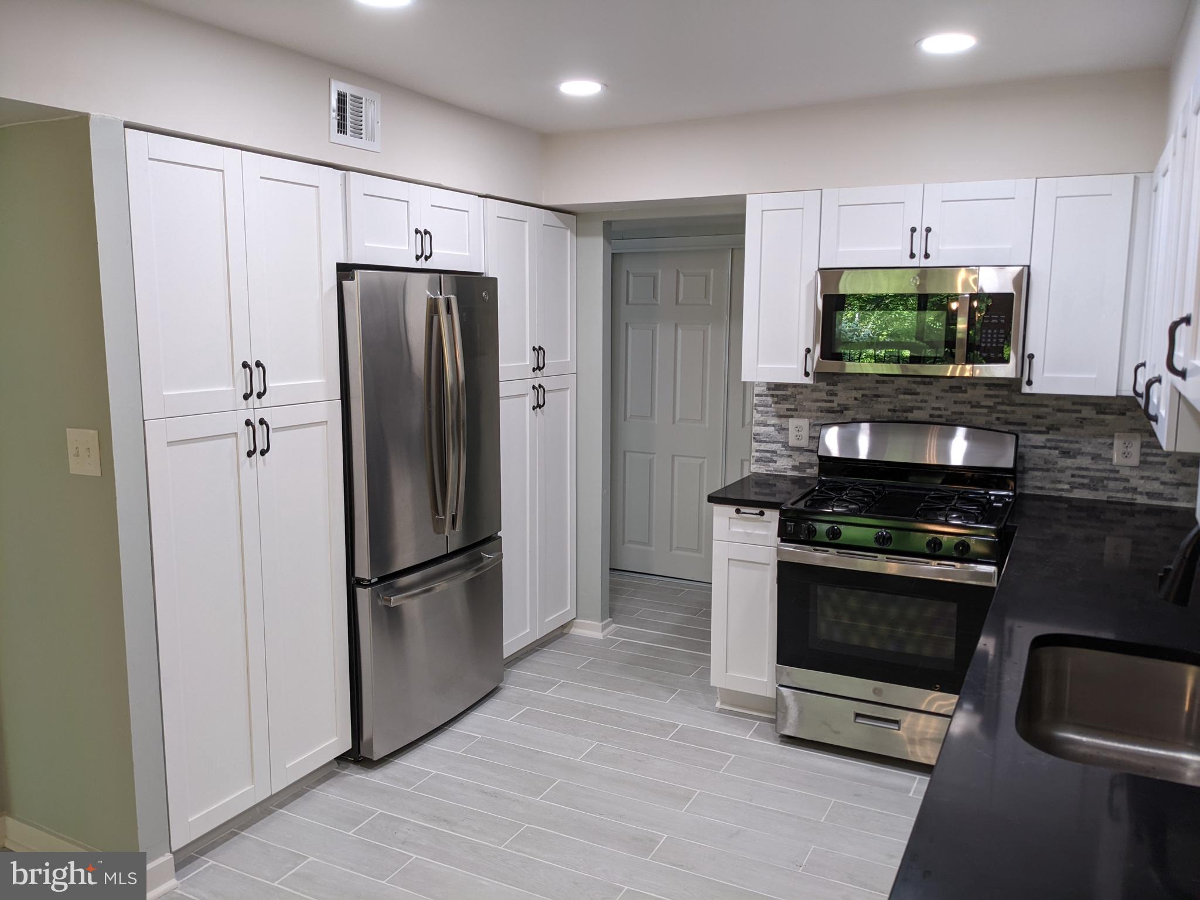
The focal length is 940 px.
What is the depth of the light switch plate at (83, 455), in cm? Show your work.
Endpoints: (82, 428), (85, 475)
Physical size ≈ 12.7 cm
Apparent size = √((85 − 82)² + (475 − 428)²) = 47 px
Distance = focal length × physical size ÷ apparent size = 940 × 12.7 ÷ 47 = 254.0 cm
